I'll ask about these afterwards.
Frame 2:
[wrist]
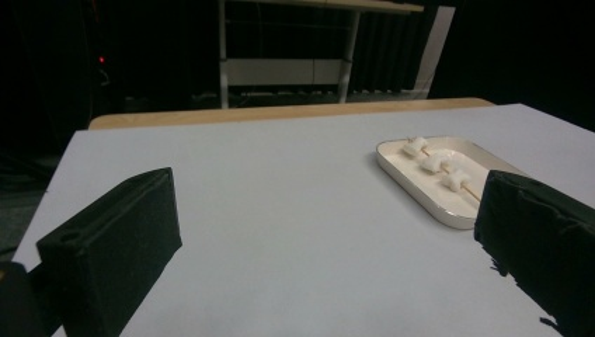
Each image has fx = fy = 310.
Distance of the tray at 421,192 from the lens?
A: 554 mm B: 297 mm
B: 297 mm
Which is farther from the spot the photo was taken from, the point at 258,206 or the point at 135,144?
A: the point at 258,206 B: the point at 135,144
B: the point at 135,144
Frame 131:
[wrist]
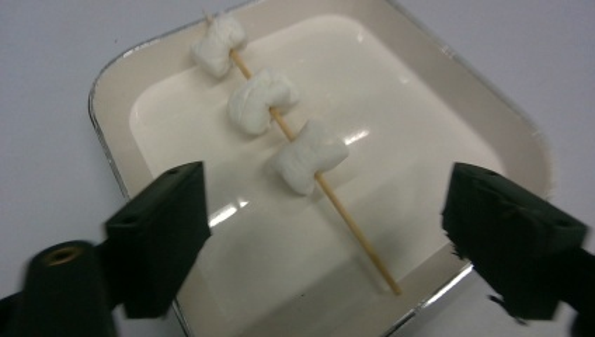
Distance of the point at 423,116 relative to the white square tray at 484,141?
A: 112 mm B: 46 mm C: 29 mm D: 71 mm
C: 29 mm
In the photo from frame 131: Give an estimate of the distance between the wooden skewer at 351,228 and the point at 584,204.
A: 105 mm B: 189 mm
A: 105 mm
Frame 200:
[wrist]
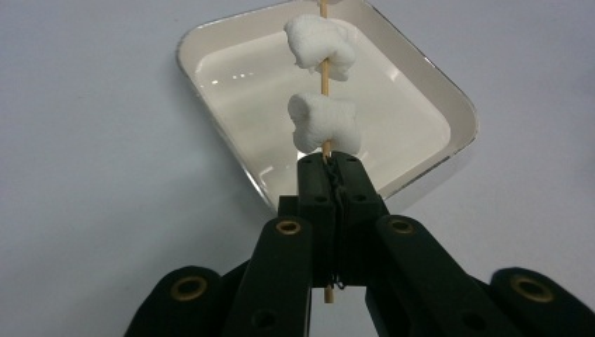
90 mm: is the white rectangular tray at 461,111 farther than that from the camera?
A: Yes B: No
A: Yes
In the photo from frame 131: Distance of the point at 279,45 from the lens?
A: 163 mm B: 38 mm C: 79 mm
A: 163 mm
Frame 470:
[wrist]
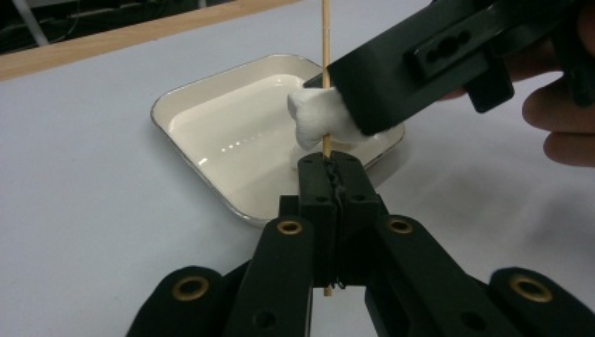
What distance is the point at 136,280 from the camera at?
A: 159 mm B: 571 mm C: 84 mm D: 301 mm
A: 159 mm
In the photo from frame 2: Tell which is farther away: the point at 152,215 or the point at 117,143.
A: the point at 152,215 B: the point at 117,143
B: the point at 117,143
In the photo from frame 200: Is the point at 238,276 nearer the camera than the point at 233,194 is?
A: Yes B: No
A: Yes
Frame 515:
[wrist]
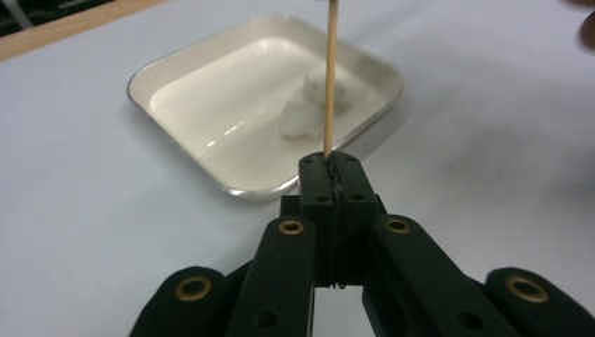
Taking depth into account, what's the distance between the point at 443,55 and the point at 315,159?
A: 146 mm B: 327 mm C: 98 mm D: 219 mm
D: 219 mm
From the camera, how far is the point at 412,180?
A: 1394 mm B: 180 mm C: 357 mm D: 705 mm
B: 180 mm
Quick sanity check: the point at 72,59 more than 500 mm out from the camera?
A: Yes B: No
B: No
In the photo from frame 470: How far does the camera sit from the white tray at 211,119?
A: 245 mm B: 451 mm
A: 245 mm
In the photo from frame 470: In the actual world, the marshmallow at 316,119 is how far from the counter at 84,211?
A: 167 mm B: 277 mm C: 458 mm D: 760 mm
A: 167 mm
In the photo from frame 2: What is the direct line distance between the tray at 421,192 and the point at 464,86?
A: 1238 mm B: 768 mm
A: 1238 mm
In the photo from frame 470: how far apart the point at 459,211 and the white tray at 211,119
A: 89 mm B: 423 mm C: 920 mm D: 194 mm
D: 194 mm
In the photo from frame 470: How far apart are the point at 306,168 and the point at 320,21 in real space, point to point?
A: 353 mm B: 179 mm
A: 353 mm
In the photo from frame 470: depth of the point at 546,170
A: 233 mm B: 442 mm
A: 233 mm
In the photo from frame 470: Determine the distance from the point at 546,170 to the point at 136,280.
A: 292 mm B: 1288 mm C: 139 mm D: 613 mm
A: 292 mm
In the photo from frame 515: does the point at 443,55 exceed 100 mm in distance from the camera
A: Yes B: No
A: Yes
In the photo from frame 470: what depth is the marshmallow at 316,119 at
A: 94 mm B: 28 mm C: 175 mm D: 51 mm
A: 94 mm
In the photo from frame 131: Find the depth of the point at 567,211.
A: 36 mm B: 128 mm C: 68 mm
B: 128 mm
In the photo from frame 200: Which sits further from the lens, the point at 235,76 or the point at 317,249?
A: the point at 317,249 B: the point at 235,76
B: the point at 235,76
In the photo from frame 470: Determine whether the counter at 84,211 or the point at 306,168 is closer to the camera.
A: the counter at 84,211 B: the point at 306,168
B: the point at 306,168
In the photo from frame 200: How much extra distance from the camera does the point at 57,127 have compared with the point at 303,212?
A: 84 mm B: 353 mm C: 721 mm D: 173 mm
A: 84 mm
